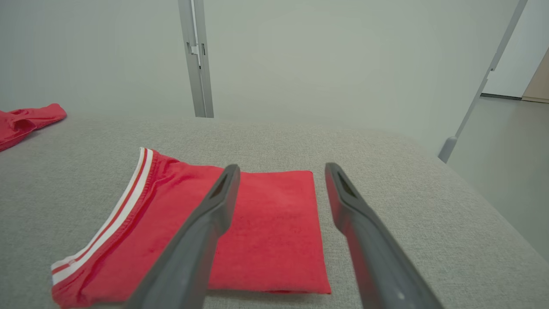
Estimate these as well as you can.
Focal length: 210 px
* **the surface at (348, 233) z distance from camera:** 3.1 inches
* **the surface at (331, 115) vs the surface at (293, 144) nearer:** the surface at (293, 144)
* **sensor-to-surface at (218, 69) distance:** 29.3 inches
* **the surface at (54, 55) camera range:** 29.0 inches
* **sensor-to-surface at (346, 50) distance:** 27.4 inches
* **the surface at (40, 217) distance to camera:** 9.3 inches
